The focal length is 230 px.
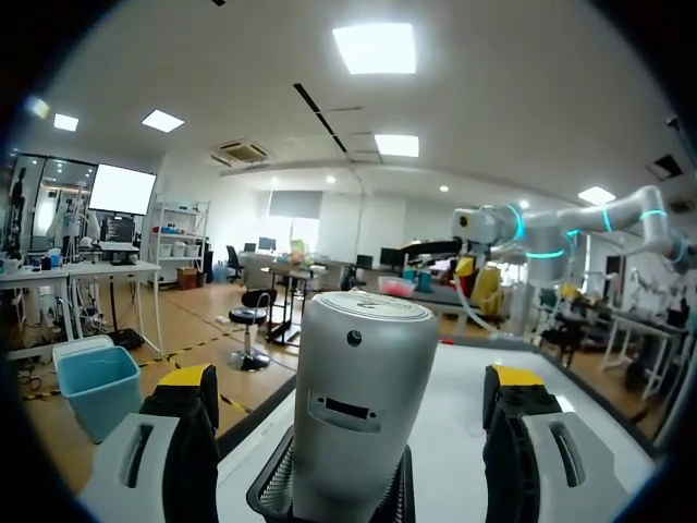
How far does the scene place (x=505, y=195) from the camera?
357.4 centimetres

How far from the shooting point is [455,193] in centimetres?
420.0

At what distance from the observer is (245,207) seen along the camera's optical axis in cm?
529.5

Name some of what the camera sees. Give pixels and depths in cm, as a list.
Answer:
- grey inspection probe [361, 403]: 6.0 cm

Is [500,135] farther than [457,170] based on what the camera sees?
No

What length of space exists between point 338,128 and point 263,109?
1.029m

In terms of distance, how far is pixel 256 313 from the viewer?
1614 millimetres

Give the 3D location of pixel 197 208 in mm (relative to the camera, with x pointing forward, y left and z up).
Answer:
(3967, 3321, 1290)

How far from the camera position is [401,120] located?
7.554 ft

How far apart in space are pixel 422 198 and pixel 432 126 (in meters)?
2.563

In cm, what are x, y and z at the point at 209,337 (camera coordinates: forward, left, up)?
(192.5, 145.3, -68.4)

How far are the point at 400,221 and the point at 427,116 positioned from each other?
2.885m

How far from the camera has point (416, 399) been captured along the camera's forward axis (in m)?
0.069

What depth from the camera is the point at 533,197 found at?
10.585 feet

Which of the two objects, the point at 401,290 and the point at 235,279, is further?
the point at 235,279

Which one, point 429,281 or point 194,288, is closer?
point 429,281

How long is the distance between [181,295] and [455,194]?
540.6 cm

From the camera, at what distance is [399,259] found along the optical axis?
449.7 centimetres
